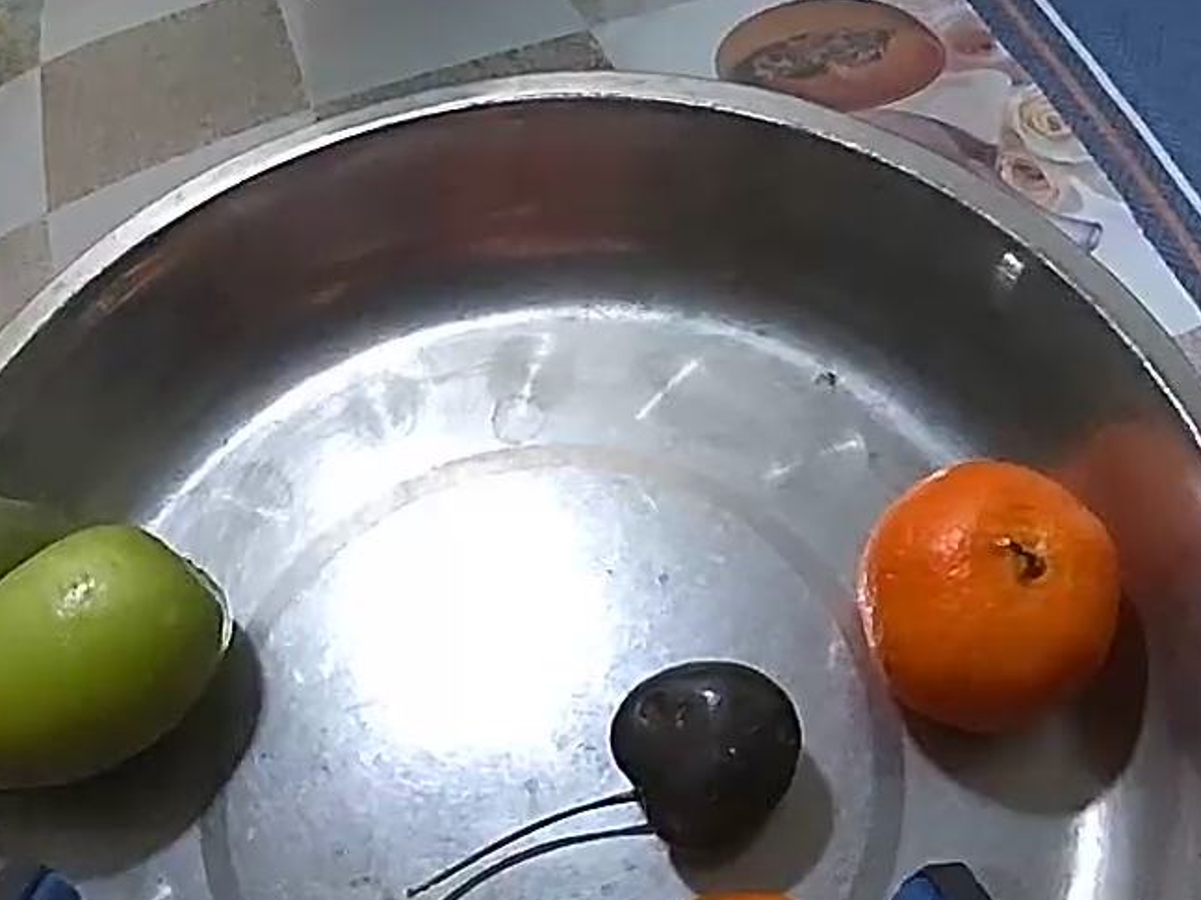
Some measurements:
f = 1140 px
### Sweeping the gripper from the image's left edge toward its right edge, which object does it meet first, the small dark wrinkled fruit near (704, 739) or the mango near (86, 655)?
the mango

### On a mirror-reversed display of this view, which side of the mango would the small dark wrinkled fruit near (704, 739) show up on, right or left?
left

